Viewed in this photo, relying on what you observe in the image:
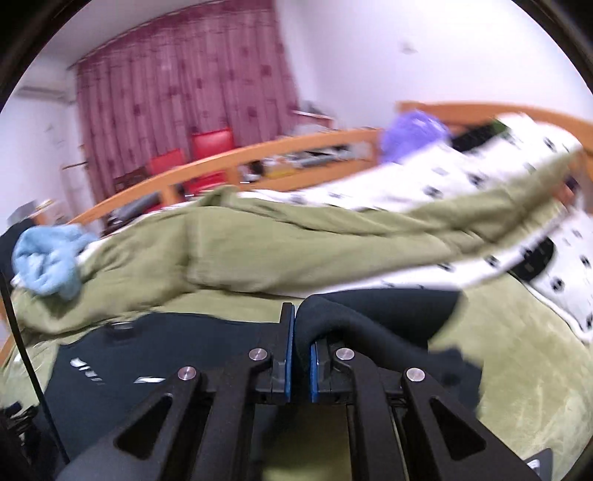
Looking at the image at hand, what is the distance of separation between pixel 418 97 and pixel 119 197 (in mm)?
1441

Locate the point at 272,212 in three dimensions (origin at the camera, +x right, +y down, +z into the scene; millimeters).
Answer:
(-63, -87, 497)

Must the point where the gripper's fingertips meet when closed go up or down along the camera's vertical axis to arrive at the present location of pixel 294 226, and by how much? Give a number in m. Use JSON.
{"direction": "up", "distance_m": 0.088}

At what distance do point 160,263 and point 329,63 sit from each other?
2.035m

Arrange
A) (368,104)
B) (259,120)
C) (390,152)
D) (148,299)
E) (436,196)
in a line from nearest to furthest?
1. (436,196)
2. (148,299)
3. (390,152)
4. (368,104)
5. (259,120)

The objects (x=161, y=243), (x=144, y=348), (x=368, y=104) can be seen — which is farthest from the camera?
(x=368, y=104)

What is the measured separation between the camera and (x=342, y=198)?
0.514 meters

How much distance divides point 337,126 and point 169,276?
1830mm

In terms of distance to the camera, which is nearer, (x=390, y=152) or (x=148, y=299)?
(x=148, y=299)

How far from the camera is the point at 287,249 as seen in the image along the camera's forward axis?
39.9 cm

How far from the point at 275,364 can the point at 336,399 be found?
0.086ft

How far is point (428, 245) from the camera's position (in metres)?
0.362

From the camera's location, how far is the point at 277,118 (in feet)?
6.519

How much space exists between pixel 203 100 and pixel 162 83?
1.650 ft

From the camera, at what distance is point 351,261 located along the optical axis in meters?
0.367

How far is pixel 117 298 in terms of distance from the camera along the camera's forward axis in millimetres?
411

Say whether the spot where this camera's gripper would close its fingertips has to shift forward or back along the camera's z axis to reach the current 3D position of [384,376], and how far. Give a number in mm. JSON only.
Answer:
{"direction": "back", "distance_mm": 59}

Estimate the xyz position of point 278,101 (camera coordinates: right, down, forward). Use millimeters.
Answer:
(-226, -1499, 1904)

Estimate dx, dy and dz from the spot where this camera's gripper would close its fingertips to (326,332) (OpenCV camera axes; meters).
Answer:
(0.010, 0.000, -0.031)

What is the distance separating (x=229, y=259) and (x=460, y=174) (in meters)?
0.492

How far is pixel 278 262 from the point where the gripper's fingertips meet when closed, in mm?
262

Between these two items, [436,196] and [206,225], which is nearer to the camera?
[436,196]

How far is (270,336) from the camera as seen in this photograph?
0.095 metres

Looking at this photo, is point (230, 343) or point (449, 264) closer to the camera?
point (230, 343)

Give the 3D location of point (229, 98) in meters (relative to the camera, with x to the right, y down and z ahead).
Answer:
(-0.686, -1.462, 1.739)

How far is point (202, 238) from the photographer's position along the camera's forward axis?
448 mm

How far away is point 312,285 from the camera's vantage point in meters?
0.379
